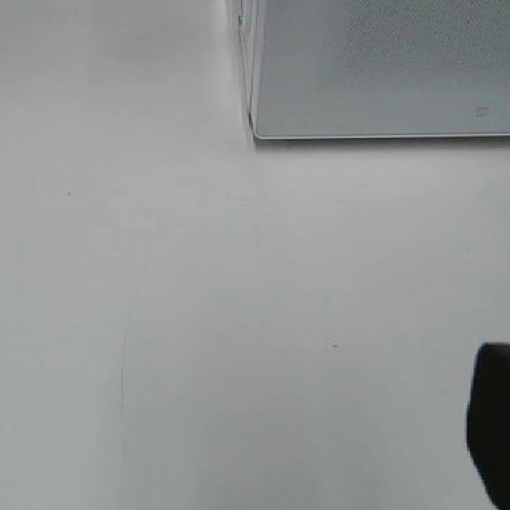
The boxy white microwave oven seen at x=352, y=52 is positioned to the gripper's right.
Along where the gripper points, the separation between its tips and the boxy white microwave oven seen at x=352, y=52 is 39.3 cm.
